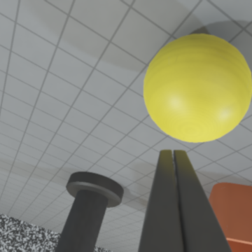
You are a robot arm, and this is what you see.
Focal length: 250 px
Q: Is the robot's tool lined up with the ball, allowing 0.97 cm of error?
A: nope
Q: How far ahead of your fingertips is the ball, counting only the way the gripper faces?
A: 3.2 cm
